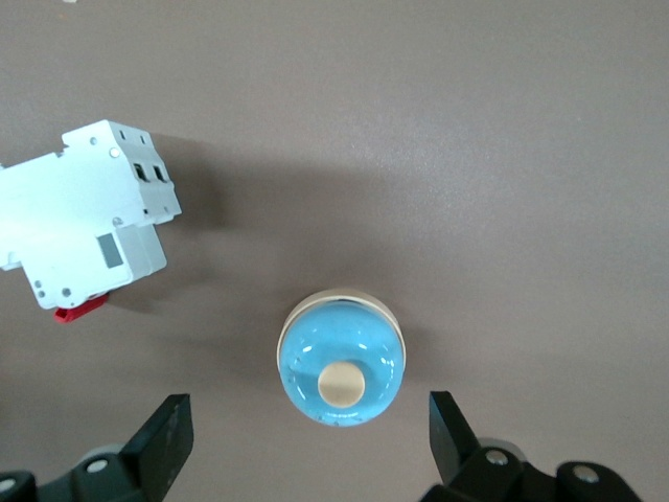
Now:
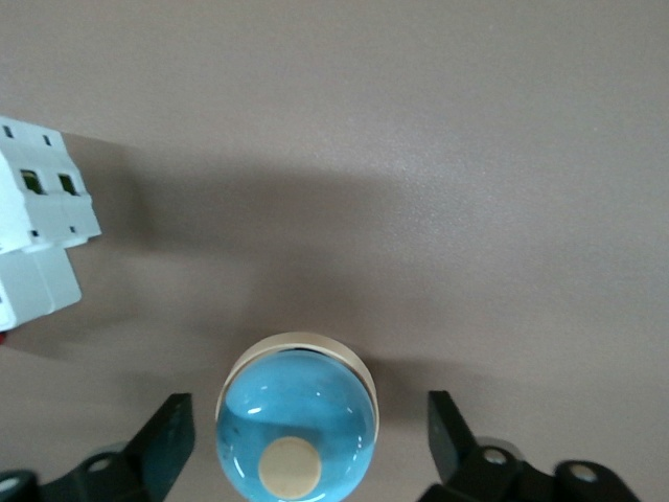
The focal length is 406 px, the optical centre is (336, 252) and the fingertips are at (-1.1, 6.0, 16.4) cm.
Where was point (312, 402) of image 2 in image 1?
[356, 337]
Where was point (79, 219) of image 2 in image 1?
[168, 201]
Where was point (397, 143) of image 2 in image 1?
[417, 135]
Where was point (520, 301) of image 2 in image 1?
[518, 261]
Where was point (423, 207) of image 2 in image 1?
[439, 186]
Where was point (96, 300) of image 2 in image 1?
[178, 266]
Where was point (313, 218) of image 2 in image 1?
[350, 196]
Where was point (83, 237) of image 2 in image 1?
[171, 215]
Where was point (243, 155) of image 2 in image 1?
[293, 147]
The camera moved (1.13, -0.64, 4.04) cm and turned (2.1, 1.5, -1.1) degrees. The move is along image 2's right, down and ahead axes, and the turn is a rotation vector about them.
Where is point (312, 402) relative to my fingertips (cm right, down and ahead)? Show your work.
Match in image 1: (356, 337)
Lens distortion: small
Without the rotation = (356, 337) rotated by (-2.1, -1.5, 1.1) degrees = (344, 353)
Shift in y = 353 - 402 = -49 px
Pixels from centre = 353 - 252 = 101 px
Depth = (focal length * move down - pixels from centre * move ahead) / shift = (406 * (-0.64) - 101 * 4.04) / (-49) = (-259.84 - 408.04) / (-49) = -667.88 / (-49) = 13.6 cm
Right of the camera = (x - centre x) * depth / focal length = (312 - 336) * 13.6 / 406 = -0.8 cm
Down from the camera = (y - centre y) * depth / focal length = (402 - 252) * 13.6 / 406 = 5.0 cm
Offset = (right, down, depth) - fingertips = (-0.8, 5.0, 13.6) - (-1.1, 6.0, 16.4) = (0.3, -1.0, -2.8) cm
If I closed now, would that point be between the fingertips? maybe
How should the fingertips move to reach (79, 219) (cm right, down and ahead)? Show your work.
Match in image 1: (168, 201)
Lens distortion: small
Without the rotation = (168, 201) rotated by (-2.1, -1.5, 1.1) degrees = (157, 212)
Shift in x = 157 - 79 = 78 px
Pixels from centre = 157 - 336 = -179 px
Depth = (focal length * move right - pixels from centre * move ahead) / shift = (406 * 1.13 - (-179) * 4.04) / 78 = (458.78 - (-723.16)) / 78 = 1181.94 / 78 = 15.2 cm
Right of the camera: about -9.8 cm
Down from the camera: about -1.3 cm
Offset = (right, down, depth) - fingertips = (-9.8, -1.3, 15.2) - (-1.1, 6.0, 16.4) = (-8.7, -7.3, -1.2) cm
If I closed now, would that point be between the fingertips? no
